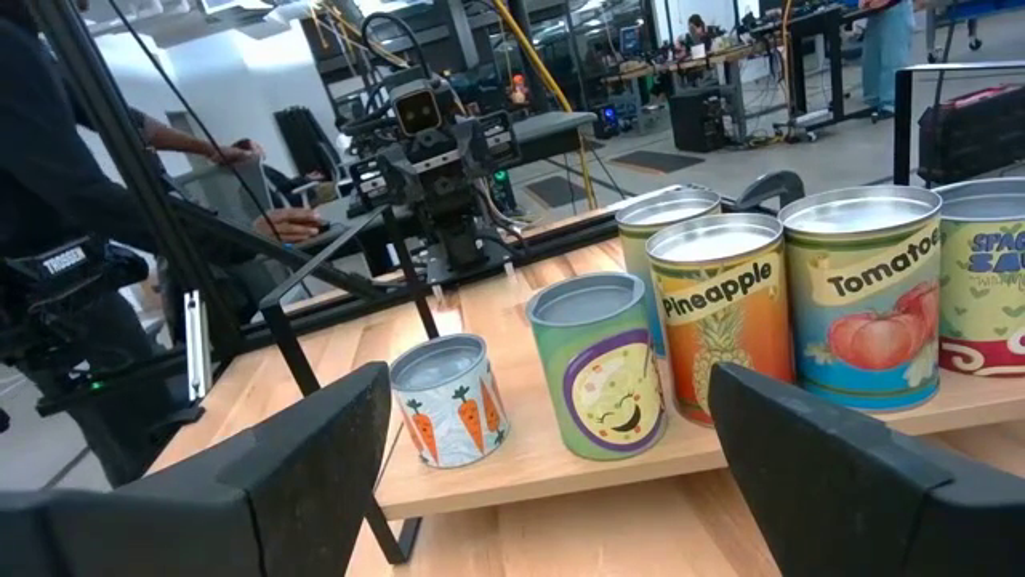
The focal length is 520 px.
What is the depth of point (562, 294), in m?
0.304
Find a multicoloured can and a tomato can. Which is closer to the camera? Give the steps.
Multicoloured can: pixel (716, 254), depth: about 26.2 cm
Tomato can: pixel (862, 231), depth: about 22.9 cm
Comparison: 22.9 < 26.2
Answer: tomato can
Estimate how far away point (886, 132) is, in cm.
397.8
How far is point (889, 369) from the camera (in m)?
0.249
